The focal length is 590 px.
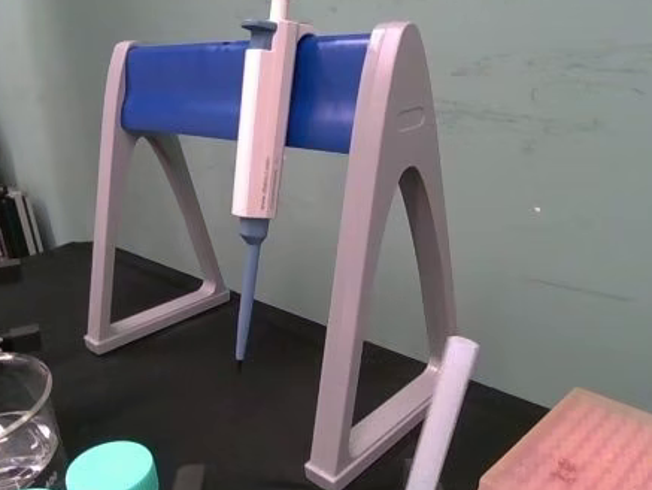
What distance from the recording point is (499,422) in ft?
1.410

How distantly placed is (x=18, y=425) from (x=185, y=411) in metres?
0.209

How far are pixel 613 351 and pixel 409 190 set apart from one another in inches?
17.14

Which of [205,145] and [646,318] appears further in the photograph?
[205,145]

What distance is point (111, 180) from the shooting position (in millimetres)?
506

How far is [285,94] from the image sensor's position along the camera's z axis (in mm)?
365

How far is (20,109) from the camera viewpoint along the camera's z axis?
150.1cm

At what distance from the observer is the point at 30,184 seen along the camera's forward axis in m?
1.597

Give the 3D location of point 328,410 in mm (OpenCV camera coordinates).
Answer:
(2, 102, 361)

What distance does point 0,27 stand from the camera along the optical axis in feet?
4.681

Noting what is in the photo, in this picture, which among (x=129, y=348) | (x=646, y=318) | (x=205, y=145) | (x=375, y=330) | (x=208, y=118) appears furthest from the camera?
(x=205, y=145)

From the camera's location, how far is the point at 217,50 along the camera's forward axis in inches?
16.70

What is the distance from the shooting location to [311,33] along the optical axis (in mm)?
375

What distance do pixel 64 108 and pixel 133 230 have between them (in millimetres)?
333

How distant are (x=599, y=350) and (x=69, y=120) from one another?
46.98 inches

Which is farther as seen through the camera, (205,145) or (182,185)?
(205,145)

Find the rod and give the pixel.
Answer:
(442, 430)

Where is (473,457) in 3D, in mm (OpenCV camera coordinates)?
(98, 142, 395)
